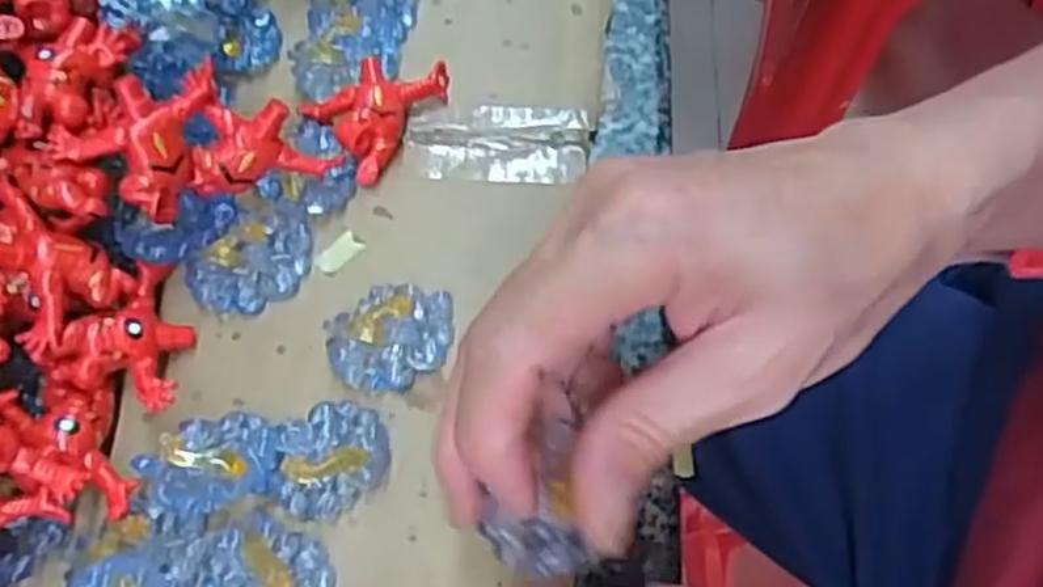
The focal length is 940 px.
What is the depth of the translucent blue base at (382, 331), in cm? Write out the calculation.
Opposite edges: (326, 339), (453, 339)
Actual size ≈ 3.8 cm
Apparent size = 453 − 326 = 127 px
Distance from the camera = focal length × actual size ÷ apparent size = 940 × 3.8 ÷ 127 = 28.1 cm
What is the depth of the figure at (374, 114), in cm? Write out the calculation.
Opposite edges: (341, 144), (443, 61)
Actual size ≈ 4.4 cm
Apparent size = √((443 − 341)² + (144 − 61)²) = 132 px
Distance from the camera = focal length × actual size ÷ apparent size = 940 × 4.4 ÷ 132 = 31.3 cm
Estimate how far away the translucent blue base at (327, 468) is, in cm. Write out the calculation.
Opposite edges: (332, 401), (332, 520)
Actual size ≈ 3.3 cm
Apparent size = 520 − 401 = 119 px
Distance from the camera = focal length × actual size ÷ apparent size = 940 × 3.3 ÷ 119 = 26.1 cm
